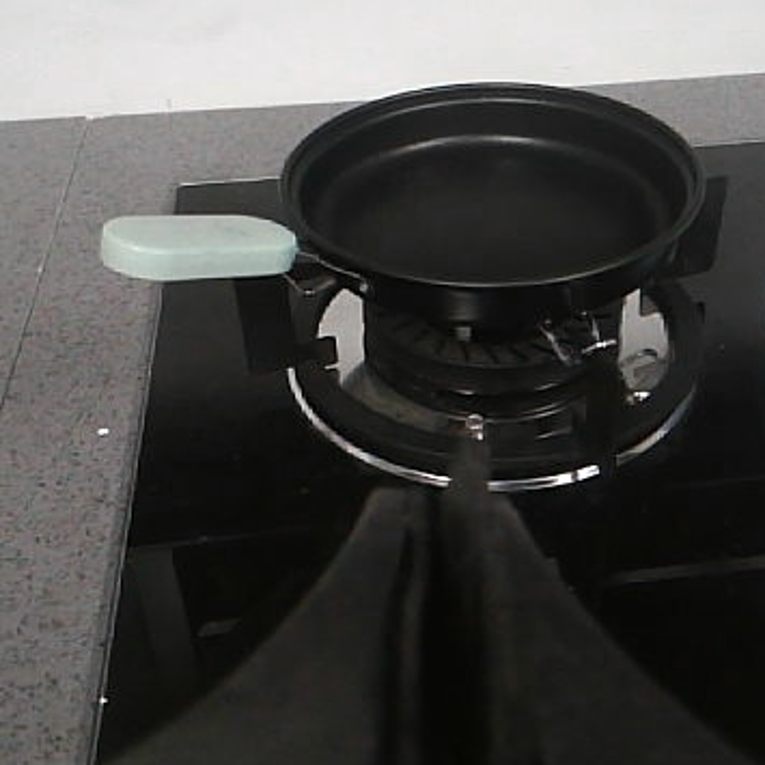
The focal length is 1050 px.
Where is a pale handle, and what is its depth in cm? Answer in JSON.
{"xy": [182, 246], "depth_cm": 32.0}
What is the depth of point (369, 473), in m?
0.403
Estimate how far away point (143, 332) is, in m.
0.484
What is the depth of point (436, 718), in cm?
9.0
